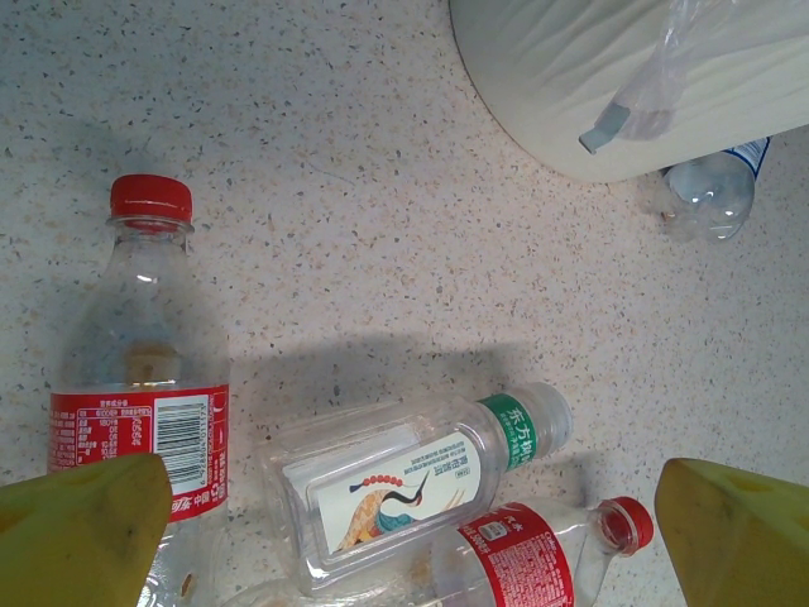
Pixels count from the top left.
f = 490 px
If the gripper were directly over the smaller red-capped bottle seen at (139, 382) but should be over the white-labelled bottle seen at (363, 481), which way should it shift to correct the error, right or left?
Right.
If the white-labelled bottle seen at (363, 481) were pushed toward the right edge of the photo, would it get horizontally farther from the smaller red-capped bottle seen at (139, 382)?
Yes.
